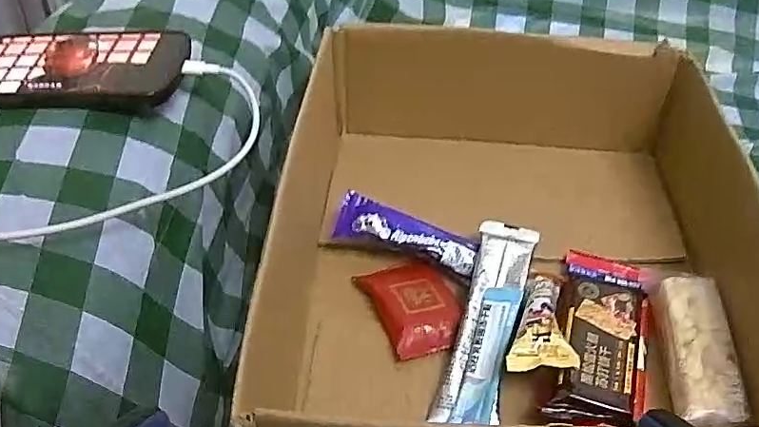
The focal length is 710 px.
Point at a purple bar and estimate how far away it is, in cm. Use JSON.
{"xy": [400, 236], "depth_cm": 45.0}
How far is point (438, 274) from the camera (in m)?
0.457
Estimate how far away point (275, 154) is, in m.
0.543
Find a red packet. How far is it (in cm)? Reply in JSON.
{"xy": [417, 314], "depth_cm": 42.7}
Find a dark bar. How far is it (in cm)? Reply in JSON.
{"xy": [605, 355], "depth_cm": 38.7}
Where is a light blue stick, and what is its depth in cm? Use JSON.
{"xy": [488, 331], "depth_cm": 40.8}
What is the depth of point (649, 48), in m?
0.504
